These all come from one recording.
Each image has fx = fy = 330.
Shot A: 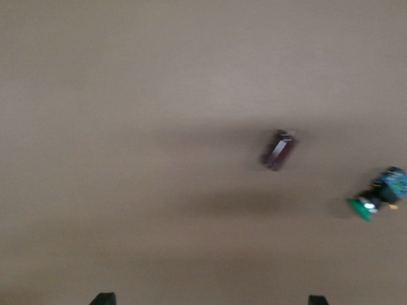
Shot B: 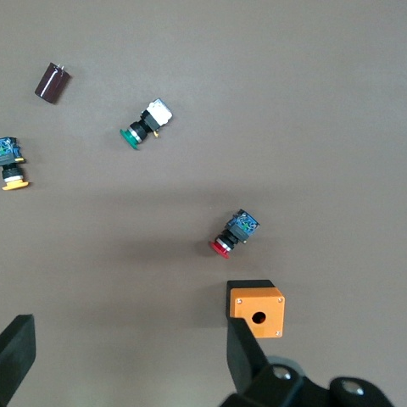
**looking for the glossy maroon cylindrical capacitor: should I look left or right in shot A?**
right

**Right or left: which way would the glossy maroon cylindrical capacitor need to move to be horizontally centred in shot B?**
right

